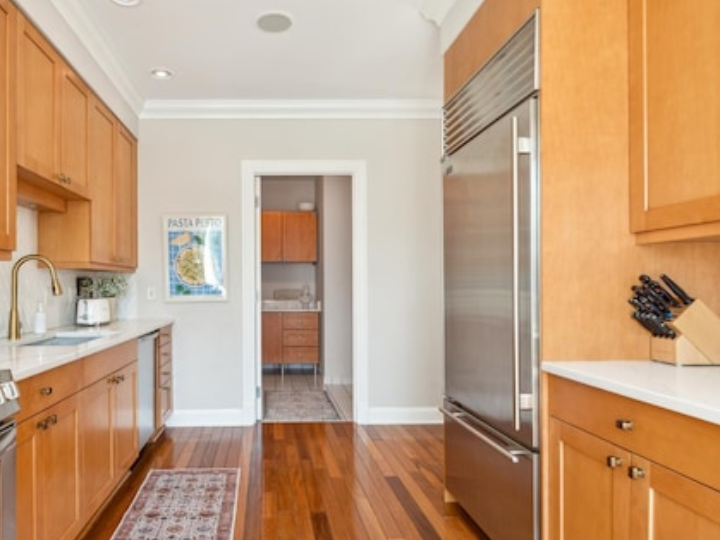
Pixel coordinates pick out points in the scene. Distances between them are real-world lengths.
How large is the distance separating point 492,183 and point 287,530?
1.82 m

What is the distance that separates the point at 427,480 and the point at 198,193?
2.79 m

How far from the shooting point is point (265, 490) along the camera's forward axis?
8.96ft

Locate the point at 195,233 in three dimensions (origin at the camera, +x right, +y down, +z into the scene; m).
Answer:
(-1.38, -0.30, 4.00)

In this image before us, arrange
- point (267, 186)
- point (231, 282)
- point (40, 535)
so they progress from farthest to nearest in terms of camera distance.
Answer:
point (267, 186), point (231, 282), point (40, 535)

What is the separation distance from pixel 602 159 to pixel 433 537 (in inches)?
69.2

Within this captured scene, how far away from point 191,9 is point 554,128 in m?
2.03

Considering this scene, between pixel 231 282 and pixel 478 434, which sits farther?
pixel 231 282

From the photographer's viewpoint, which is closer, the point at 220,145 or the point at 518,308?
the point at 518,308

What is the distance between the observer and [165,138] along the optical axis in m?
4.03

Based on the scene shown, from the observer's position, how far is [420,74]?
3.72 metres

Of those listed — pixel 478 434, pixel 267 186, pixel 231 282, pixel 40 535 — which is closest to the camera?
pixel 40 535

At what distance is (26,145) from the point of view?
214 centimetres

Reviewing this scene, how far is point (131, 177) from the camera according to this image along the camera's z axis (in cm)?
383

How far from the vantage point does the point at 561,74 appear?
1.86 meters

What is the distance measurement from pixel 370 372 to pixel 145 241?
7.12 feet

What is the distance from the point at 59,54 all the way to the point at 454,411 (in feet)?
8.99

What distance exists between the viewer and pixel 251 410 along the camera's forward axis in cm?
402

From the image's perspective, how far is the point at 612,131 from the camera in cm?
189

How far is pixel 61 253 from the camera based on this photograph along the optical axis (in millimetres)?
2921

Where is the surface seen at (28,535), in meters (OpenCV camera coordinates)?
(-1.12, 0.90, 1.53)

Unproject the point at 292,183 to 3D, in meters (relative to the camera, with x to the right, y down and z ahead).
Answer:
(-1.03, -1.28, 7.40)
